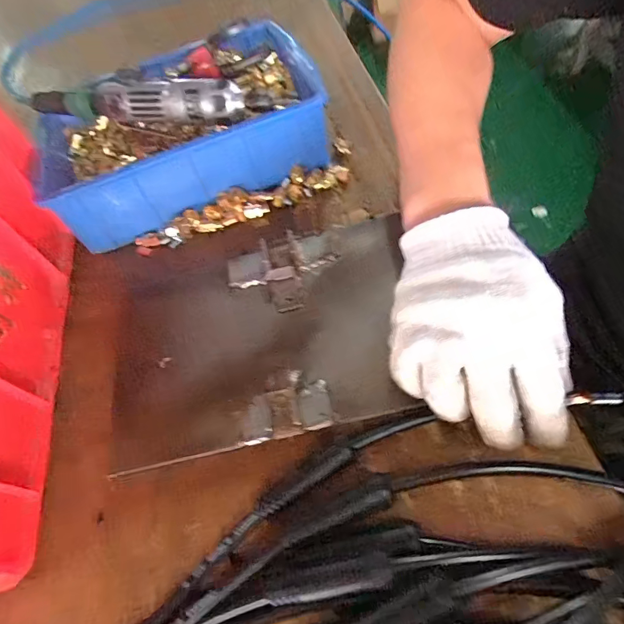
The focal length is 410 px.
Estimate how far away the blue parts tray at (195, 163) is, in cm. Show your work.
Opposite edges: (37, 193), (322, 79)
True span ≈ 34.1 cm
Span in pixels = √((322 - 37)² + (193 - 79)²) = 307 px
Distance = focal length × true span / span in pixels = 410 × 34.1 / 307 = 45.5 cm
